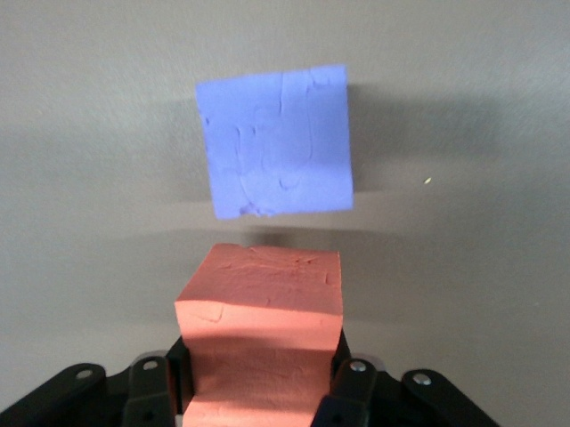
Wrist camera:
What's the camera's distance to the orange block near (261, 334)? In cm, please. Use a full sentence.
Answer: From the lens, the orange block near (261, 334) is about 12.3 cm away.
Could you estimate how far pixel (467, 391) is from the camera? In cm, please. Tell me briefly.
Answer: Pixel (467, 391) has a depth from the camera of 23.9 cm.
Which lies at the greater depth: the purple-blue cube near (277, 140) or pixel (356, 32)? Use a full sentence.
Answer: Of the purple-blue cube near (277, 140) and pixel (356, 32), the more distant from the viewpoint is pixel (356, 32).
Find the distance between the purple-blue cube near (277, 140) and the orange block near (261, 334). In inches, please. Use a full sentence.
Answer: The distance from the purple-blue cube near (277, 140) to the orange block near (261, 334) is 3.0 in.
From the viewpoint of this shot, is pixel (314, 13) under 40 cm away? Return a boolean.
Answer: True
